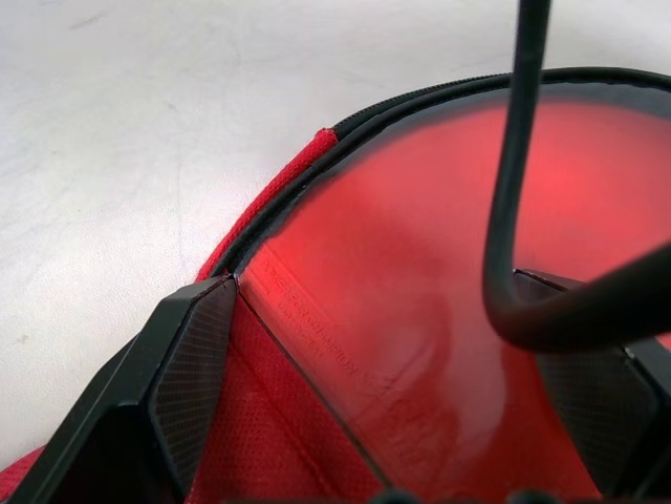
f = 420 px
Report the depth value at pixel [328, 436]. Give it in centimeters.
8.6 cm

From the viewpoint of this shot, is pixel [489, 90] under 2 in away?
No

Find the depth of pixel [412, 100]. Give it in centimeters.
12.4 cm

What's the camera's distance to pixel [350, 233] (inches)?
4.2 in

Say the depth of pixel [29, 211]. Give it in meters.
0.120 m

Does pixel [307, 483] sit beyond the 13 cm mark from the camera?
No

